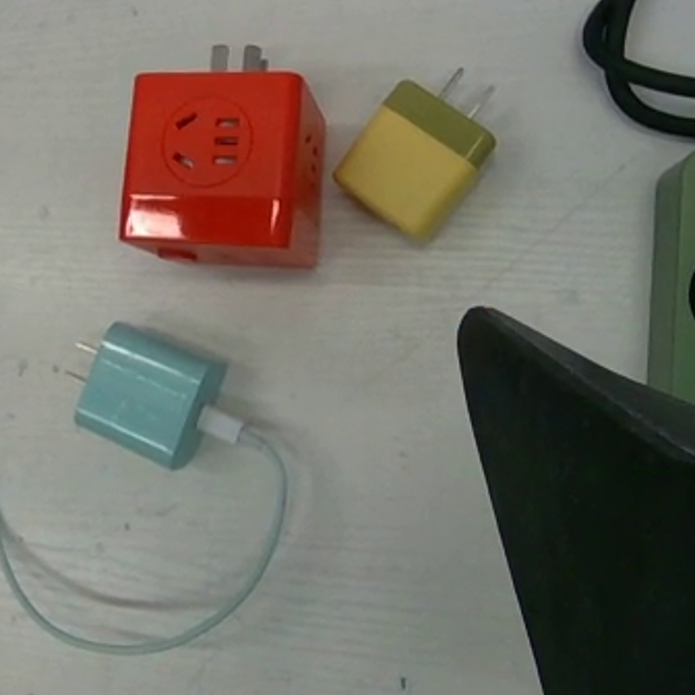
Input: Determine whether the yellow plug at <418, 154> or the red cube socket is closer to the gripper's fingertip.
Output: the red cube socket
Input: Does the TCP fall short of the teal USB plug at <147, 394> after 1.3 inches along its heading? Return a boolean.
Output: true
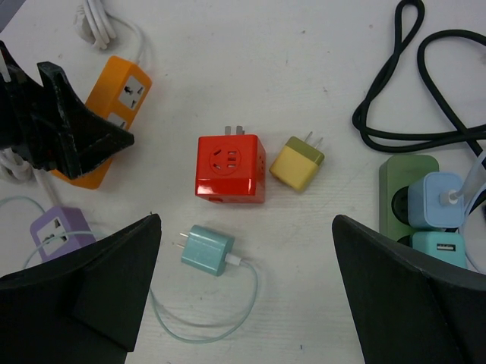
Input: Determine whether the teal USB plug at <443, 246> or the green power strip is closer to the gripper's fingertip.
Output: the teal USB plug
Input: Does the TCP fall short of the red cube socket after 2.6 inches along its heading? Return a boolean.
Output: true
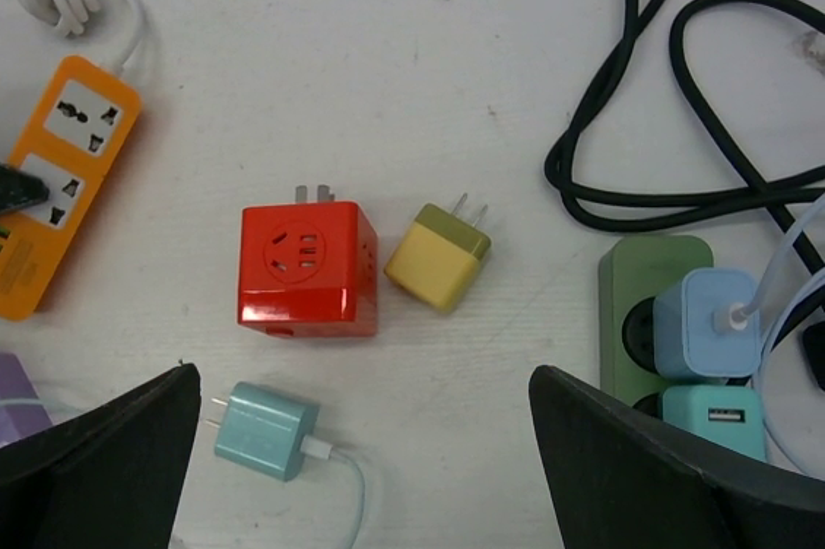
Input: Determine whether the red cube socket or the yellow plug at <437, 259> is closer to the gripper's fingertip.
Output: the red cube socket
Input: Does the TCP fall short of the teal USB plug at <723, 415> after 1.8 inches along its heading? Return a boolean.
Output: false
